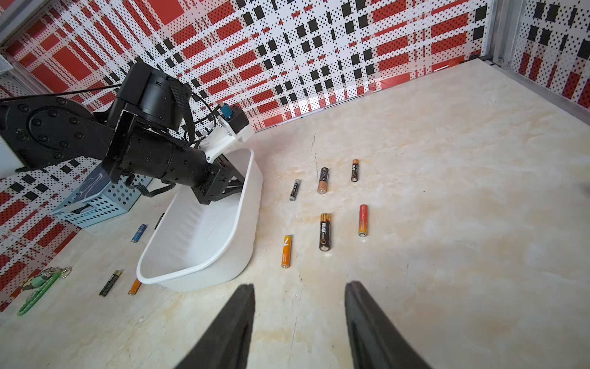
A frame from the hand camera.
Distance between end-effector fingertips and the black-and-gold battery seen at 324,219 in cm?
20

How far past the fingertips, in the pointing direction, is the orange battery seen at 285,264 in cm?
13

Which way, and how far, should the hand shift sideways to be centered on the orange-red battery seen at 363,214 in cm? Positive means right.
9

Is the gripper going to be short of the orange-red battery seen at 363,214 even after moving 8 cm in the direction it points? Return a boolean.
true

